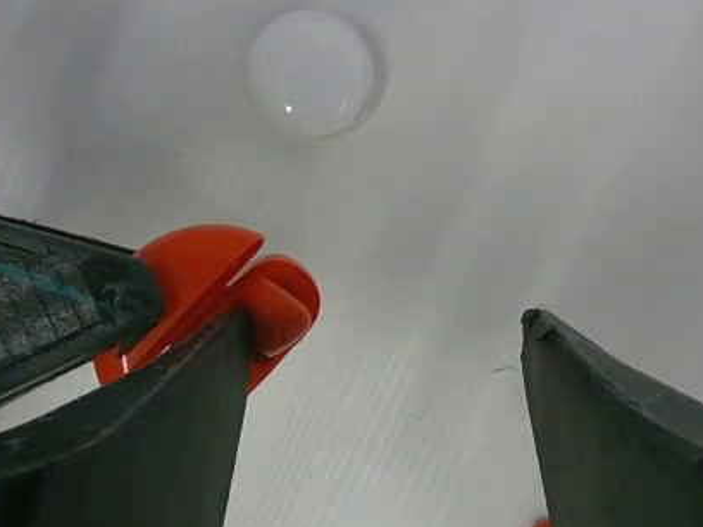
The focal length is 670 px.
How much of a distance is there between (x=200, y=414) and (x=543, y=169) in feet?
0.647

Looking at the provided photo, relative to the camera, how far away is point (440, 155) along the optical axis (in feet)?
0.892

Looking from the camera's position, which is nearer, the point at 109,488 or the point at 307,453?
the point at 109,488

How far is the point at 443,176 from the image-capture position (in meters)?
0.272

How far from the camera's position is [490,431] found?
0.894 ft

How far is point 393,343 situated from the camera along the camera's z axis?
0.275 m

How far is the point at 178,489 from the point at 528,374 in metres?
0.076

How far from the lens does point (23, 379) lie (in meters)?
0.128

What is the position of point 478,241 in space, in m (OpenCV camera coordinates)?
(0.052, -0.009, 0.271)

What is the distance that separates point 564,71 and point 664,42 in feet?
0.140

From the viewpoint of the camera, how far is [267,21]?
277mm

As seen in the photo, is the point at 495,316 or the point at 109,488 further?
the point at 495,316

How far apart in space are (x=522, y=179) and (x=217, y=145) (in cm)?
12.6

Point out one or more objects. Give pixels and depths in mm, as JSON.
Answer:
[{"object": "round white disc", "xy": [312, 73], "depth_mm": 257}]

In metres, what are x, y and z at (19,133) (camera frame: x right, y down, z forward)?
(-0.138, -0.054, 0.287)

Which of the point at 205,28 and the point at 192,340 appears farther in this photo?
the point at 205,28

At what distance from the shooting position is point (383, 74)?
27.3cm

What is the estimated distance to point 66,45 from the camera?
0.284 meters
